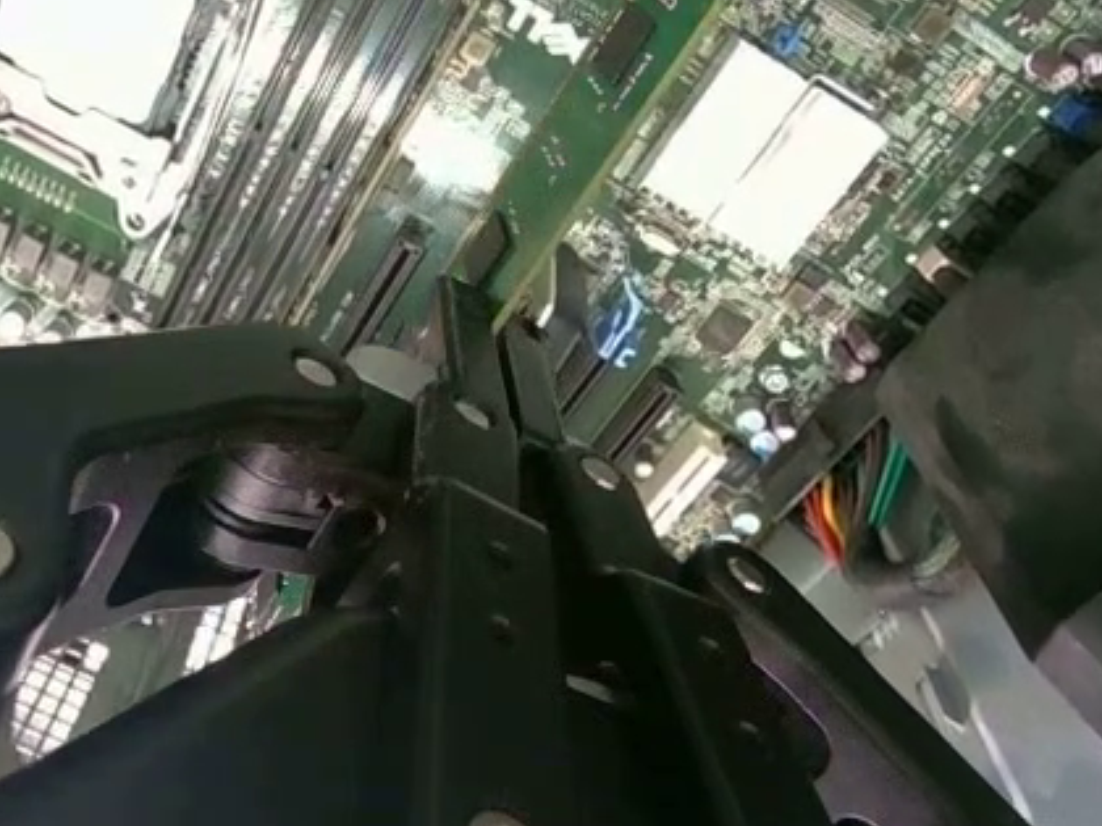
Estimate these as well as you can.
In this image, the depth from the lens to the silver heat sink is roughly 24.7 cm.
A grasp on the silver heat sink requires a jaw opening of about 4.5 cm.
